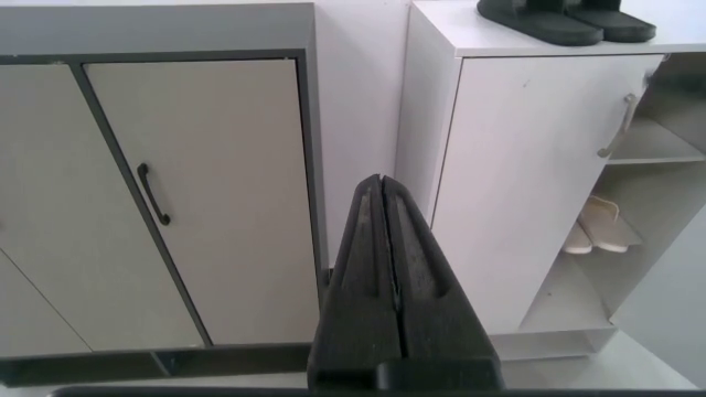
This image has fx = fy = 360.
> What's the depth of the spot at <575, 371> in this frame? I need it in millimeters.
786 mm
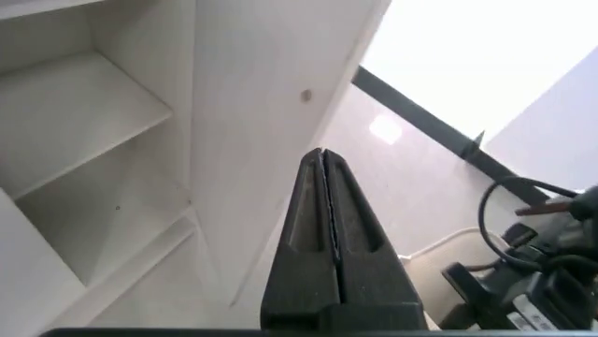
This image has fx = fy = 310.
> What's the depth of the spot at <475, 308> in this frame? I need it in millimeters.
279 mm
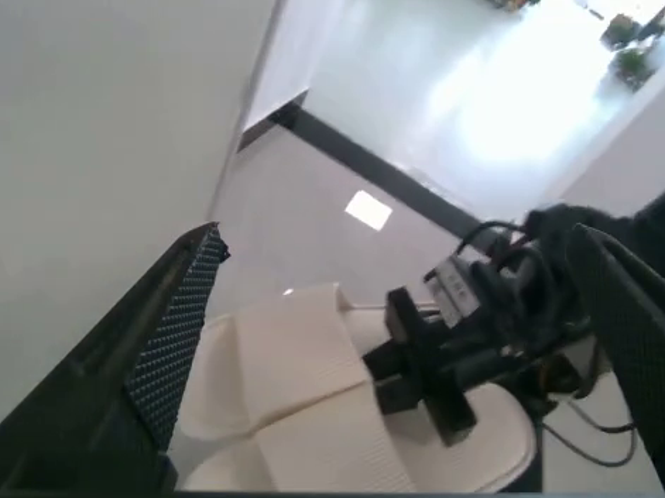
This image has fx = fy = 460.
> What's the depth of the spot at <531, 325> in this frame? I need it in millimeters.
277 mm
